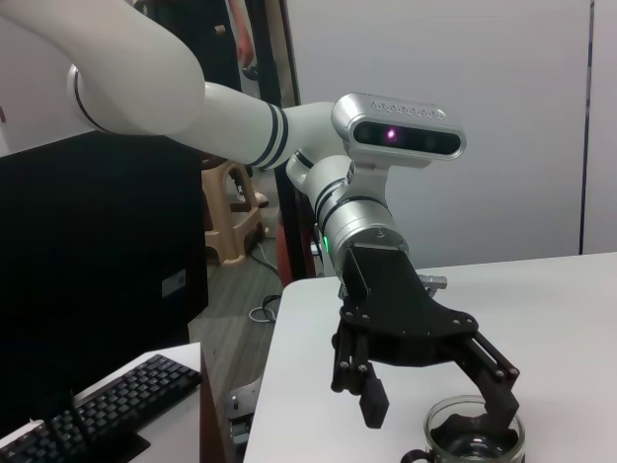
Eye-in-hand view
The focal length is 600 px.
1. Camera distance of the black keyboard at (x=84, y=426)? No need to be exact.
85 cm.
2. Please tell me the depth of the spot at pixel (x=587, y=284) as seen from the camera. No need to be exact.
70 cm.
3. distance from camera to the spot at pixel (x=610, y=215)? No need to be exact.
86 cm.
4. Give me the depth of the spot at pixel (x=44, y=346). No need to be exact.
76 cm.
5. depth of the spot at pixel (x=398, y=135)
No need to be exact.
45 cm.
